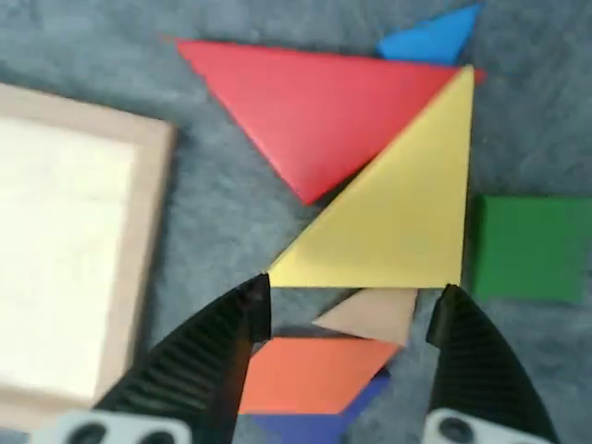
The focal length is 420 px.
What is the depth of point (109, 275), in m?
0.155
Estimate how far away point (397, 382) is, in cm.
16.4
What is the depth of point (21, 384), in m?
0.165
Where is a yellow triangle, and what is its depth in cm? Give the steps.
Pixel: (391, 231)
Endpoints: (364, 169), (461, 263)
Span in pixels = sqrt((461 - 364)^2 + (263 - 169)^2) = 135 px
Physical span: about 4.7 cm
Depth = focal length * physical span / span in pixels = 420 * 4.7 / 135 = 14.6 cm
